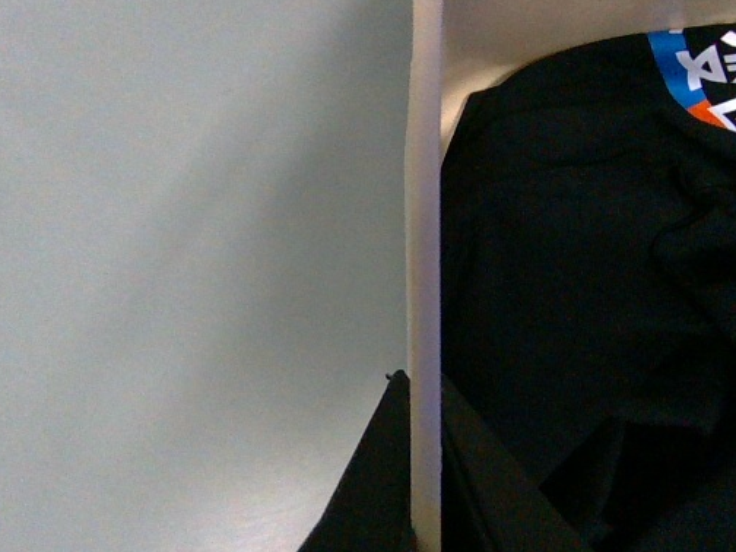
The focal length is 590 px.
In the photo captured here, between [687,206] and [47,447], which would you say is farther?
[47,447]

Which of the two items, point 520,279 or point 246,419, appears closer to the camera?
point 520,279

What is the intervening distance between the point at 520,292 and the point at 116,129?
245mm

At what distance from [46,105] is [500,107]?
25.8cm

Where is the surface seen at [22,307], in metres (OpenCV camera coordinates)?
(-0.197, 0.018, 0.326)

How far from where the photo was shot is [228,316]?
12.83 inches

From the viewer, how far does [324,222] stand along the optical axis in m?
0.327

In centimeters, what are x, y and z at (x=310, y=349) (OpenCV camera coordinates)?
(-3.2, 4.1, 32.4)

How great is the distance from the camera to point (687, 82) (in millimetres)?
238

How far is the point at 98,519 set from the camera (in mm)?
321

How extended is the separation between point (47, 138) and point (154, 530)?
23.2 centimetres

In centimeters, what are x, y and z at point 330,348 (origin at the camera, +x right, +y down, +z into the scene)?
(-2.1, 4.0, 32.4)

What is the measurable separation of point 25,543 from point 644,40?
404mm

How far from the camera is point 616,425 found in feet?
0.735

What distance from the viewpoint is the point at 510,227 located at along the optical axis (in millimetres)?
232

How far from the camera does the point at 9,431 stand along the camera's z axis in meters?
0.324

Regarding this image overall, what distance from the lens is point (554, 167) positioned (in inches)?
9.34

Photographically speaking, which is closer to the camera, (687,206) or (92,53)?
(687,206)

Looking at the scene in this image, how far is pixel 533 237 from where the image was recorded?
23.2cm

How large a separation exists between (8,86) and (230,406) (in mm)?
225

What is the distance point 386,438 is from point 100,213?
0.301 meters
